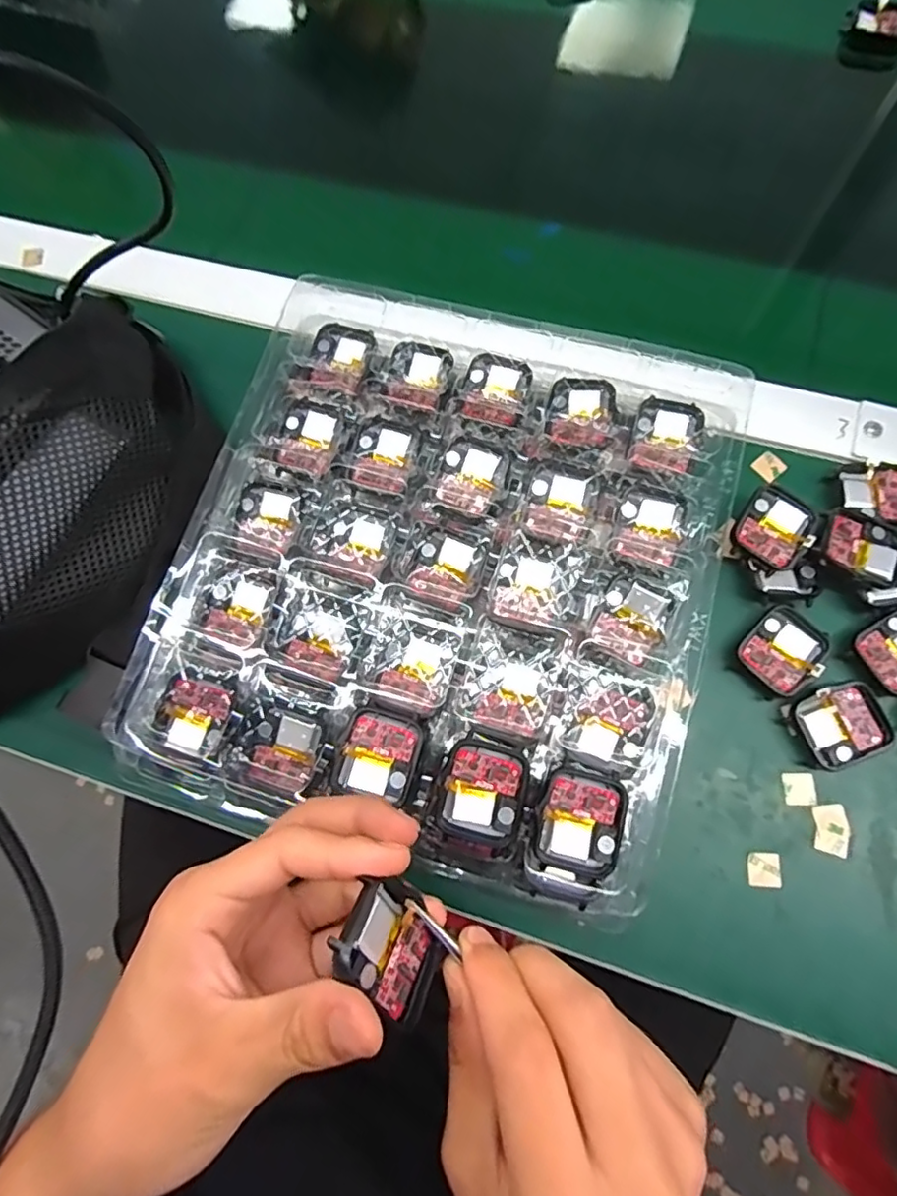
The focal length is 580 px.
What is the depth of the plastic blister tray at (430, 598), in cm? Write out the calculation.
Opposite edges: (592, 334), (442, 878)
Actual size: about 30.5 cm
Size in pixels = sqrt((592 - 442)^2 + (878 - 334)^2) = 564 px
Depth = focal length * actual size / size in pixels = 580 * 30.5 / 564 = 31.4 cm
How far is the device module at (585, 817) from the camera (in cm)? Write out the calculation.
Opposite edges: (601, 776), (578, 879)
Actual size: about 4.8 cm
Size in pixels = sqrt((601 - 578)^2 + (879 - 776)^2) = 106 px
Depth = focal length * actual size / size in pixels = 580 * 4.8 / 106 = 26.3 cm
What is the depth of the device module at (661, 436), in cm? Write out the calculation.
Opposite edges: (675, 401), (659, 474)
Actual size: about 4.1 cm
Size in pixels = sqrt((675 - 659)^2 + (474 - 401)^2) = 75 px
Depth = focal length * actual size / size in pixels = 580 * 4.1 / 75 = 31.7 cm
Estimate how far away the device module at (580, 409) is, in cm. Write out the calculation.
Opposite edges: (545, 413), (615, 413)
Actual size: about 3.9 cm
Size in pixels = 615 - 545 = 70 px
Depth = focal length * actual size / size in pixels = 580 * 3.9 / 70 = 32.3 cm
